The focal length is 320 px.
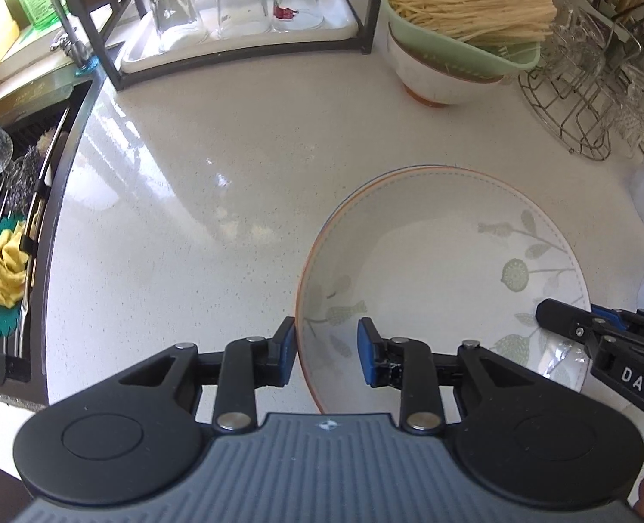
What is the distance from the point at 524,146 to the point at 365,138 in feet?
0.58

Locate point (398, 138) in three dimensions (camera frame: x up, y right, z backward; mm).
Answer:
(108, 67, -264)

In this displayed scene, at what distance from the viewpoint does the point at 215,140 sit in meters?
0.25

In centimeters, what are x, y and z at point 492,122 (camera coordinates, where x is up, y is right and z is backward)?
(14.6, 17.9, -28.1)

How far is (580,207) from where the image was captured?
0.847 ft

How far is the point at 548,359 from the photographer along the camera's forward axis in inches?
6.40

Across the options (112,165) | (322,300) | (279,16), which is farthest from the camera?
(279,16)

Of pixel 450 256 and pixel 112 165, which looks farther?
pixel 112 165

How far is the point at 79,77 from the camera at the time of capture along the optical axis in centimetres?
28.6

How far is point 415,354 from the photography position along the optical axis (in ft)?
0.32

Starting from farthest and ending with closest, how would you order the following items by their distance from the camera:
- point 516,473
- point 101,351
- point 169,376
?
1. point 101,351
2. point 169,376
3. point 516,473

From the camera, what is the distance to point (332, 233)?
0.17 meters

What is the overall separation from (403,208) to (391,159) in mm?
88

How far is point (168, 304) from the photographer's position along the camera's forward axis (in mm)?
210

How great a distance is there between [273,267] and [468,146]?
0.21 meters

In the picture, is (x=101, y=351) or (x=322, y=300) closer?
(x=322, y=300)

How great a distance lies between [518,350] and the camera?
0.18 metres

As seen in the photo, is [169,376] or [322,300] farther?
[322,300]

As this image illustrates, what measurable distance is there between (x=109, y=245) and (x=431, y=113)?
313mm

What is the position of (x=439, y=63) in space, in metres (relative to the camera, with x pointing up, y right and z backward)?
(0.156, 0.092, -0.207)

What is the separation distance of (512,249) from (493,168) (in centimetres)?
11.5

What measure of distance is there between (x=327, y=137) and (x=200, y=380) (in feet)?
0.74

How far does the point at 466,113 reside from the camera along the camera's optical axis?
282 millimetres
